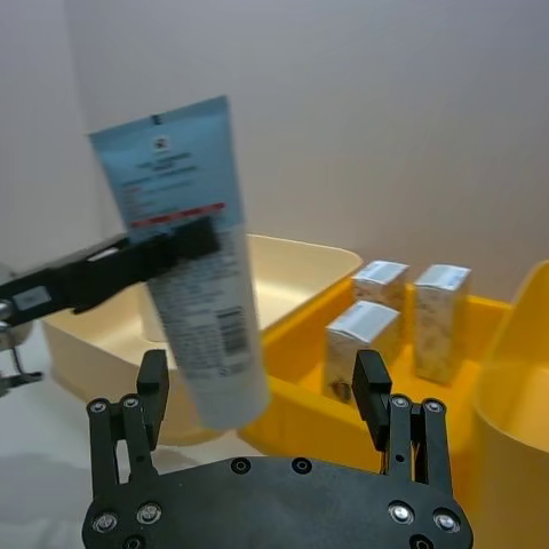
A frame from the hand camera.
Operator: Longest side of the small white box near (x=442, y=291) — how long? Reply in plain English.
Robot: I make the small white box near (x=442, y=291) about 11.2cm.
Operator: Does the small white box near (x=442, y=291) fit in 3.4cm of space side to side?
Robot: Nope
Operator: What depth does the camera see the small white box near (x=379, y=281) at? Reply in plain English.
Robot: Roughly 42.2cm from the viewpoint.
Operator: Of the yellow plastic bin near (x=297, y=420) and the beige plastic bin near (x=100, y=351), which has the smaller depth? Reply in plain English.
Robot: The yellow plastic bin is nearer the lens.
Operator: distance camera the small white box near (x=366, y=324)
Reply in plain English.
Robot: Its depth is about 34.4cm.
